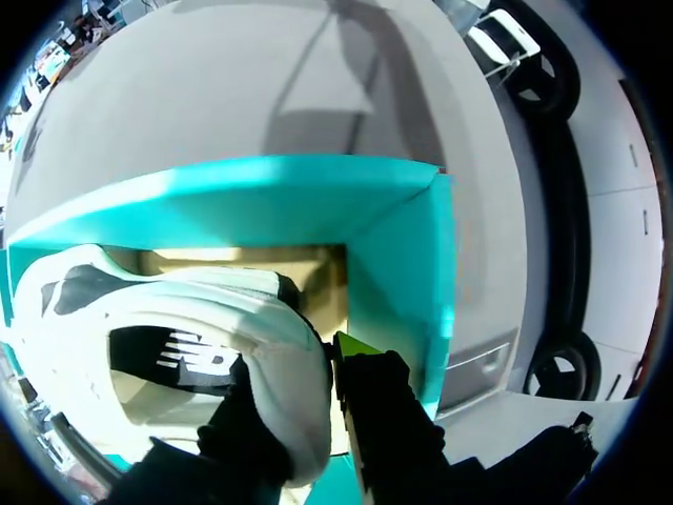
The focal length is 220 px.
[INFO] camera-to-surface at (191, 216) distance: 77 millimetres
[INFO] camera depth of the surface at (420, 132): 211 millimetres
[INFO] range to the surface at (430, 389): 64 millimetres
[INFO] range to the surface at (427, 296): 67 millimetres
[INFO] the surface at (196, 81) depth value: 180 millimetres
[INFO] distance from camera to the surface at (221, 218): 84 millimetres
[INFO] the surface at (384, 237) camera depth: 103 millimetres
